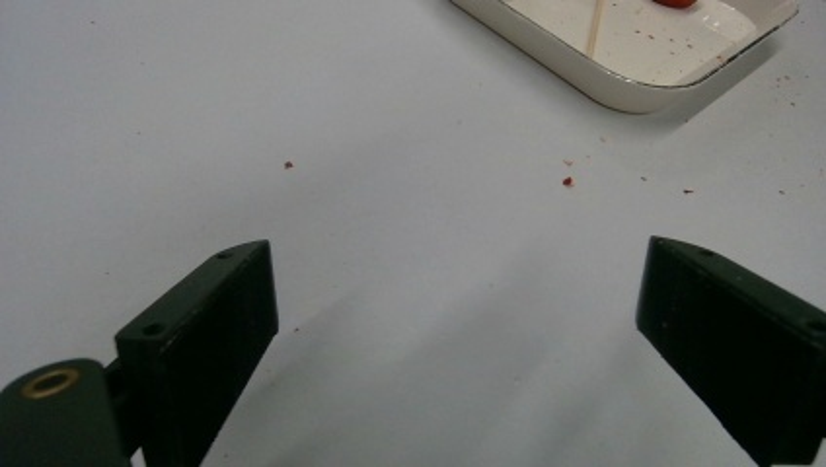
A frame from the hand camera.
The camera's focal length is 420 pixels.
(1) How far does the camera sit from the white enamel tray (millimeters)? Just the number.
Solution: 201
